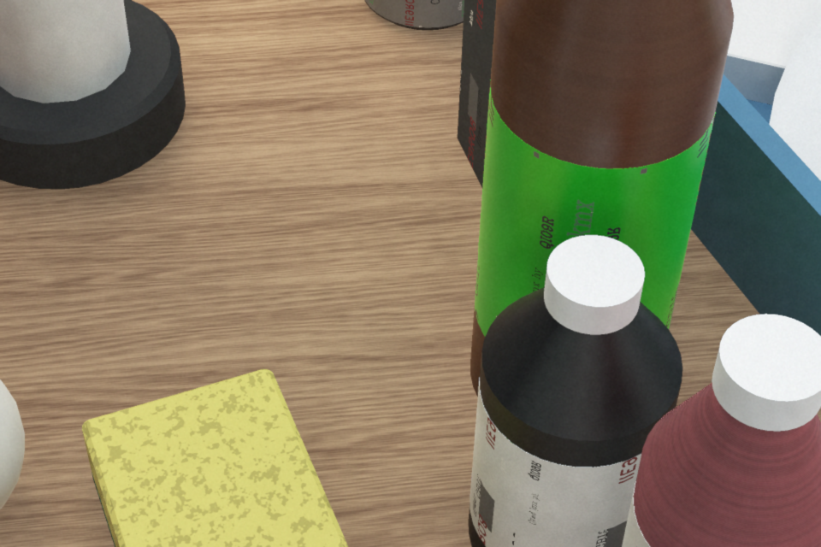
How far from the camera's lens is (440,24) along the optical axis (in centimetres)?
78.8

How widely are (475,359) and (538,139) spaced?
0.140 metres

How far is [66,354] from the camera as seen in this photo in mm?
651

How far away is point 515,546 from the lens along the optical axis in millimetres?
557

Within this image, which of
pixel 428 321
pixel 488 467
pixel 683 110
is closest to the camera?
pixel 683 110

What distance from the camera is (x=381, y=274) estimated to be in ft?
2.242

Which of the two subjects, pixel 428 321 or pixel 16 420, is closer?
pixel 16 420

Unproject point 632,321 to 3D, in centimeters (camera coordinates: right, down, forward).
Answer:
(7.0, 1.5, 50.1)

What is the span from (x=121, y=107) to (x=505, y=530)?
0.885ft

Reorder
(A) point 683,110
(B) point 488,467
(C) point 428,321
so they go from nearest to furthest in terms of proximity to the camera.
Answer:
1. (A) point 683,110
2. (B) point 488,467
3. (C) point 428,321

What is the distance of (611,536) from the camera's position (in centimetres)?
54.7

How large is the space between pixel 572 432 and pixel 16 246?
0.297 metres

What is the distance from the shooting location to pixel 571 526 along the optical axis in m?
0.538

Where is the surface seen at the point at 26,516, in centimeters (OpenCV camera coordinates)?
(-14.4, 9.1, 59.7)

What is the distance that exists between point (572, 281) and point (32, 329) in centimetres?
26.7

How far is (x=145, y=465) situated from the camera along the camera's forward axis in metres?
0.572

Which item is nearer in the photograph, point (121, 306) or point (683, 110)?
point (683, 110)

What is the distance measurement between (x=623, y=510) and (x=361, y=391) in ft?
0.462

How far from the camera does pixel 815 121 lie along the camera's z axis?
72.5cm

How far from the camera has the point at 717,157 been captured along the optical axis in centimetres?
66.5

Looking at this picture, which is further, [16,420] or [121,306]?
[121,306]

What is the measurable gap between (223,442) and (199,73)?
0.817ft

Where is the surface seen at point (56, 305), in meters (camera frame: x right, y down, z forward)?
(-0.148, 0.013, 0.668)
